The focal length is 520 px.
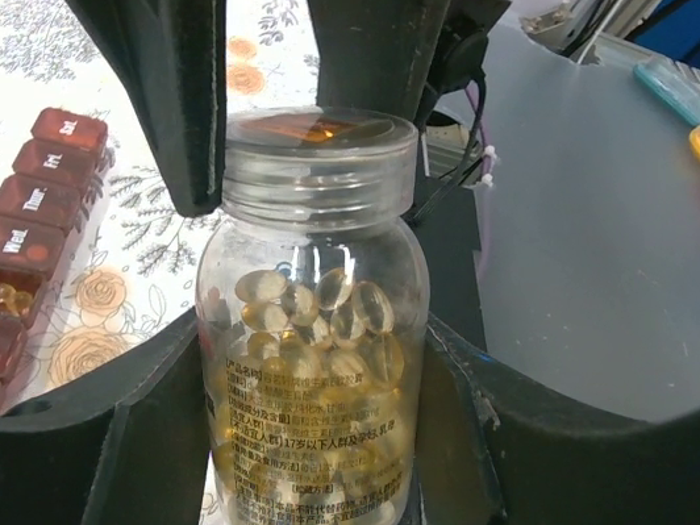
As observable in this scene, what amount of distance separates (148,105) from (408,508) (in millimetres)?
255

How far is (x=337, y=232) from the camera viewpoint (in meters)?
0.092

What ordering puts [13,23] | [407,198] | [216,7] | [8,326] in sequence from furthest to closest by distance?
[13,23]
[8,326]
[407,198]
[216,7]

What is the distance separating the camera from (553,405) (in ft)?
0.253

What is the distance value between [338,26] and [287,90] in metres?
0.326

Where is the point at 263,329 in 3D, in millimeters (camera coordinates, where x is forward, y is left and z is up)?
(95, 16, -12)

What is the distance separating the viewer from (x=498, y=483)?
0.071 m

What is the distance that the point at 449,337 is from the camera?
0.113 meters

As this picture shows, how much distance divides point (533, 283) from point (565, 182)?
14.3cm

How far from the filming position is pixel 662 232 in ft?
1.666

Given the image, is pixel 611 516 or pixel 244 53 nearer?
pixel 611 516

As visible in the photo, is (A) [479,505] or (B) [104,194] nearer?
(A) [479,505]

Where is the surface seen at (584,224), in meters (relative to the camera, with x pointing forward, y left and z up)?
(0.471, -0.209, 0.034)

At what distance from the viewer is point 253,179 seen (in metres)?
0.087

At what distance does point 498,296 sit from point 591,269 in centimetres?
11.0

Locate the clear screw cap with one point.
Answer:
(319, 141)

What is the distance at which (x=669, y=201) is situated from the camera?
54.1 centimetres

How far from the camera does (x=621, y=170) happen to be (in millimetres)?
544
